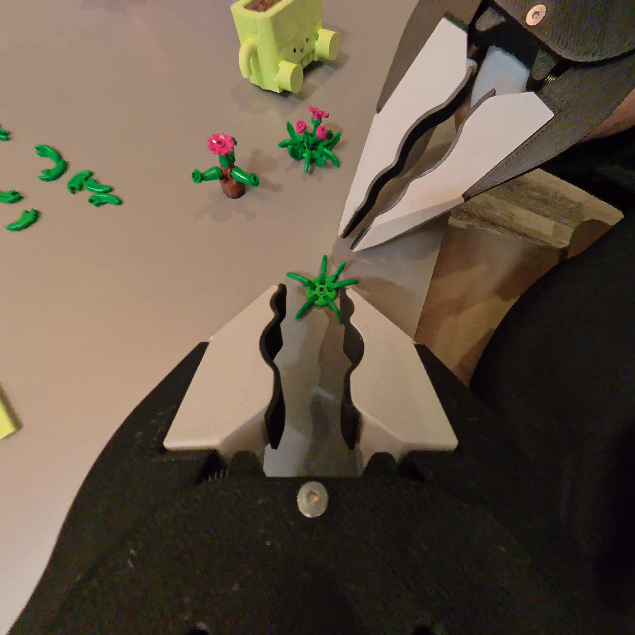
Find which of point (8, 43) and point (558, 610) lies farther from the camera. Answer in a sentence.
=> In terms of distance to the camera, between point (8, 43) and point (558, 610) the larger belongs to point (8, 43).
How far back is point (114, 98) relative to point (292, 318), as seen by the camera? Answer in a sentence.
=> The additional distance from the camera to point (114, 98), beyond point (292, 318), is 33 mm.
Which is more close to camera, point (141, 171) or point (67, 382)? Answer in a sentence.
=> Between point (141, 171) and point (67, 382), the one closer to the camera is point (67, 382).
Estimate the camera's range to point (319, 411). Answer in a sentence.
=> From the viewpoint of this photo, point (319, 411) is 154 mm away.
